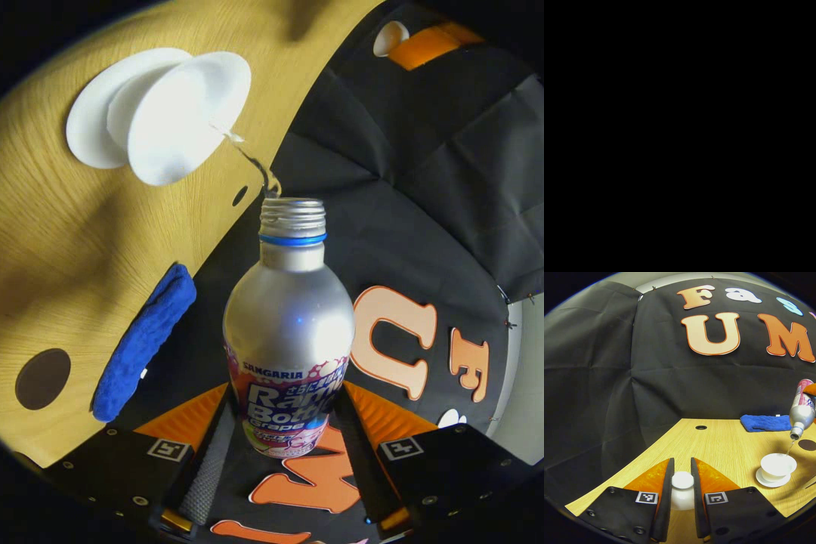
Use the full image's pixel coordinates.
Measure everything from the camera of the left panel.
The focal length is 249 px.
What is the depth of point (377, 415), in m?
0.098
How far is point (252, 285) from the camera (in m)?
0.099
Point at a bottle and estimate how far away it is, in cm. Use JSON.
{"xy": [289, 317], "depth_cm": 9.1}
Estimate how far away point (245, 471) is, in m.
0.406
